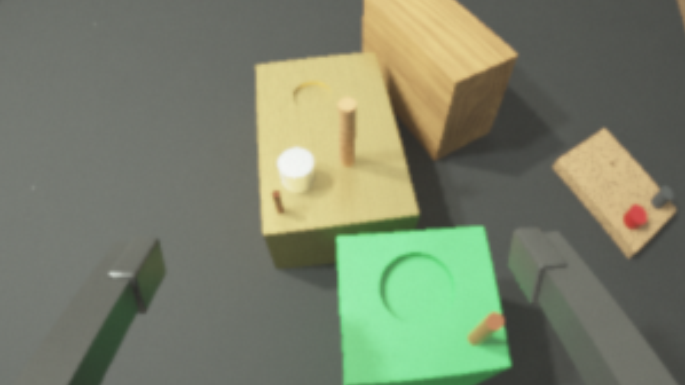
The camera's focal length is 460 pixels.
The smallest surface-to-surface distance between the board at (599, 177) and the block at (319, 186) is 12.0 centimeters.
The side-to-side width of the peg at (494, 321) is 0.7 centimeters.
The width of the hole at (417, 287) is 3.2 centimeters.
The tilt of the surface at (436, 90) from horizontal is 90 degrees.
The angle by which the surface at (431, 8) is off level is 0 degrees.
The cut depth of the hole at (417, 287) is 0.4 centimeters.
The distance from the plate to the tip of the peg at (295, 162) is 1.5 centimeters.
